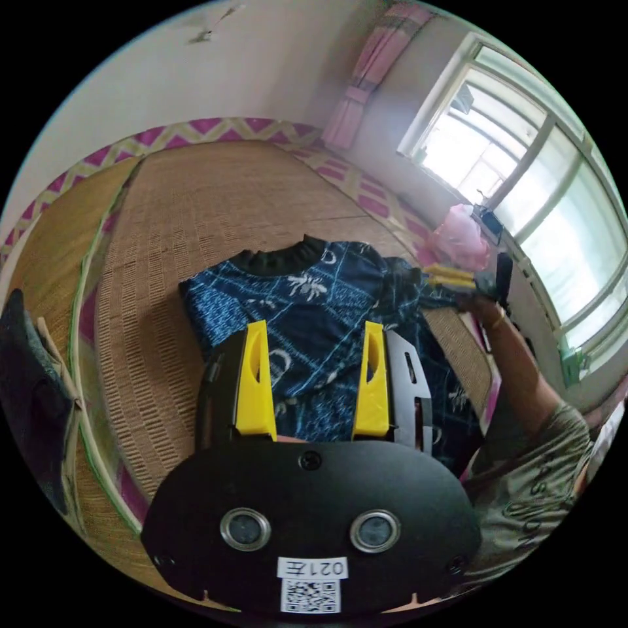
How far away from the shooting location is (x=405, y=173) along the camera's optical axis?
2.836ft

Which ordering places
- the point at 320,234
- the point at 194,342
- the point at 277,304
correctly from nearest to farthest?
1. the point at 194,342
2. the point at 277,304
3. the point at 320,234

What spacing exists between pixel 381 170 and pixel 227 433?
146.6cm

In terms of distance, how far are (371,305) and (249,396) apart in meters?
0.330

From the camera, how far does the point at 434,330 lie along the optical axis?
1.359 feet

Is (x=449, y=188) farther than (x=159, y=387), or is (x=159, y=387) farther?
(x=449, y=188)

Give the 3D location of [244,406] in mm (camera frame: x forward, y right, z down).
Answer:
(68, -29, 35)

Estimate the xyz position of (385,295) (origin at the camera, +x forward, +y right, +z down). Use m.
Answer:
(0.389, 0.153, -0.055)

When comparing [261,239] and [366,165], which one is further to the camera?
[366,165]

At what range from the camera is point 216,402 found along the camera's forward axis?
0.221 feet

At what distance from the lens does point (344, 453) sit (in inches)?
1.87

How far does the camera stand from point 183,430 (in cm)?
17.2

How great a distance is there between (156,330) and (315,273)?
304mm

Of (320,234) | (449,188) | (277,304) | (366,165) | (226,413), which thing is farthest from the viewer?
(366,165)

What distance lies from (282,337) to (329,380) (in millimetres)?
96

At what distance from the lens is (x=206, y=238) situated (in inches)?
13.03

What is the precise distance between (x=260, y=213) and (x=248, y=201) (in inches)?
2.88

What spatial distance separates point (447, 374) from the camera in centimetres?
35.2

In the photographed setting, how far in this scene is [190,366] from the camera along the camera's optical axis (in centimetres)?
21.5

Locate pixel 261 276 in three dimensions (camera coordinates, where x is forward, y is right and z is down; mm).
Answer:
(323, -101, -80)

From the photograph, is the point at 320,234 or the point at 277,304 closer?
the point at 277,304

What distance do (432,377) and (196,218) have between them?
2.156 feet

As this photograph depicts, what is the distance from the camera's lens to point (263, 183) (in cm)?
52.3
